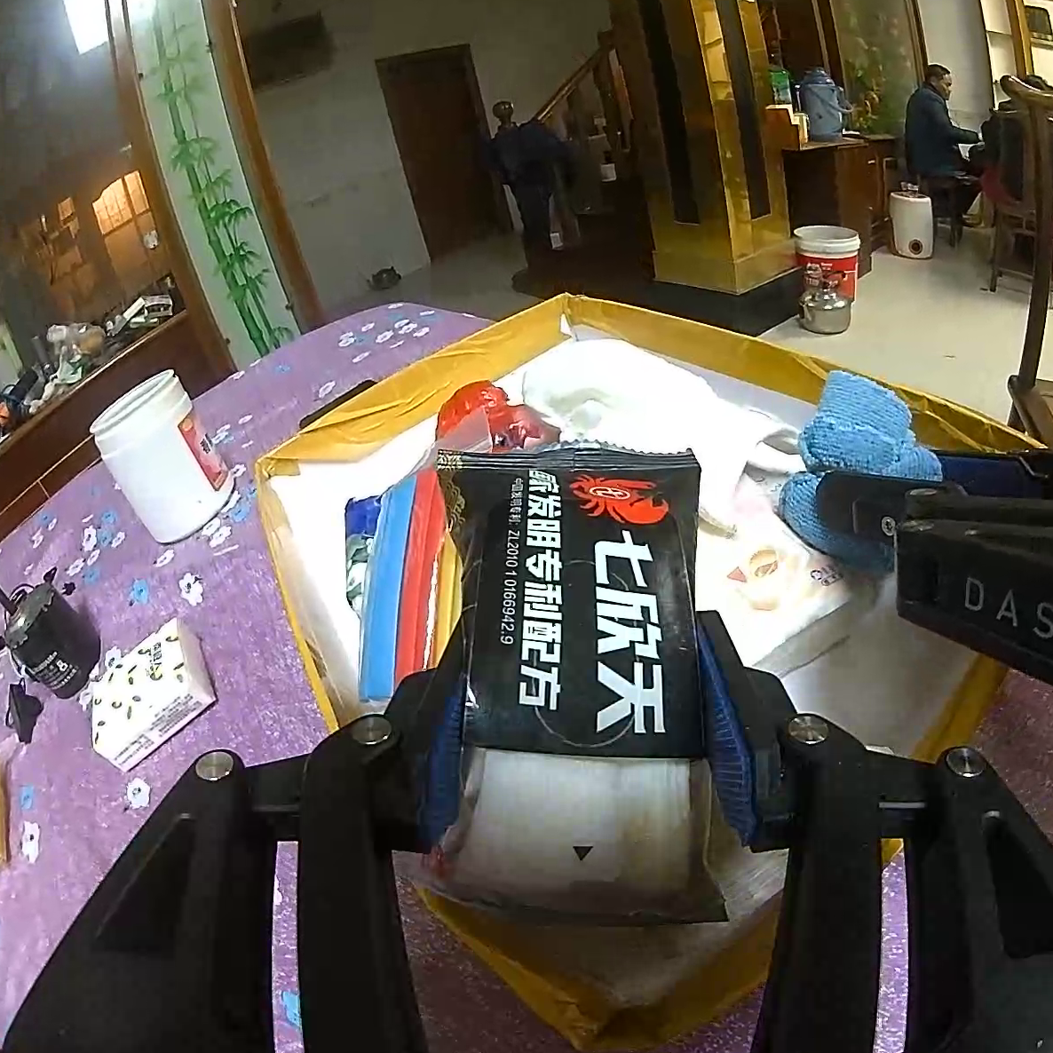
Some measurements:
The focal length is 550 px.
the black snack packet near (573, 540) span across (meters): 0.046
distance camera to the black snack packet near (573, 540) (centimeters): 11.5
